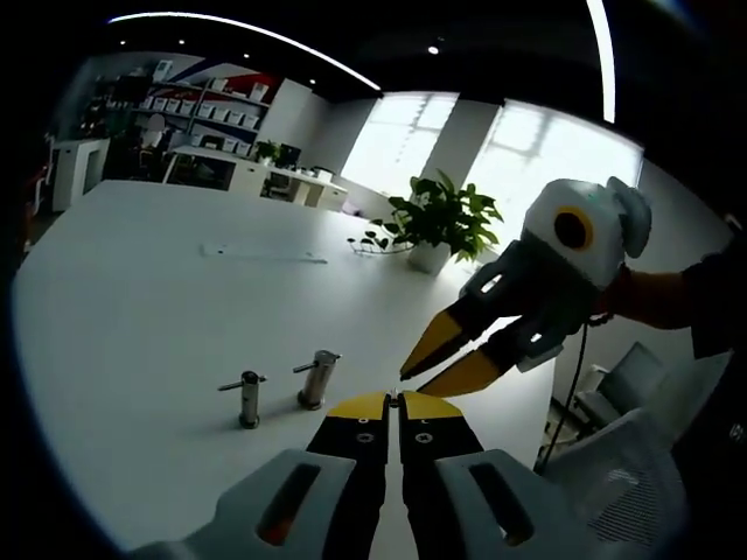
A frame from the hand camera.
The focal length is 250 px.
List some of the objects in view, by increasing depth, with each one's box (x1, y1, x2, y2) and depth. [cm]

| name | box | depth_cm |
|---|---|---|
| metal cylinder with lever | [218, 371, 266, 429] | 14.3 |
| metal cylinder with lever | [293, 350, 341, 411] | 21.1 |
| green potted plant | [348, 170, 503, 274] | 78.3 |
| white desk | [163, 146, 347, 211] | 218.9 |
| green potted plant | [256, 141, 280, 166] | 254.3 |
| white box | [250, 83, 268, 103] | 313.8 |

